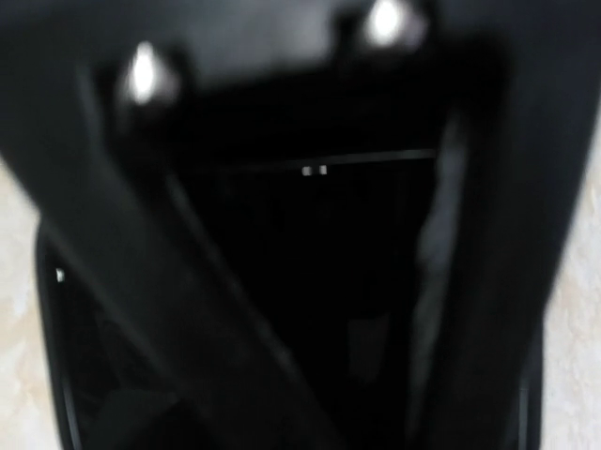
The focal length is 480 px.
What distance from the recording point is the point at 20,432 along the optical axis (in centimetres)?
15.1

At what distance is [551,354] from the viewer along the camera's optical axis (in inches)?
10.54

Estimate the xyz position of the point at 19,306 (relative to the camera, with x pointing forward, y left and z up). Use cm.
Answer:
(16.4, 10.4, -3.0)

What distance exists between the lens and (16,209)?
172 mm

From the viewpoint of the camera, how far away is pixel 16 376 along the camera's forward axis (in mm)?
156

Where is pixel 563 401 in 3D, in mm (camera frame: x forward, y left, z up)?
(262, -165, -109)

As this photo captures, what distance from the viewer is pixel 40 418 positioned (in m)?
0.156

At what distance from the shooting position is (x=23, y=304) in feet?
0.540

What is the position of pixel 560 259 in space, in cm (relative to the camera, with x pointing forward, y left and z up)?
(29.2, -17.5, -2.2)

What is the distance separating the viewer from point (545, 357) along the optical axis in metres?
0.265

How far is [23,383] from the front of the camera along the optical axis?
0.157 metres

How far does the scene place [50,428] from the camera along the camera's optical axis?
0.512 feet
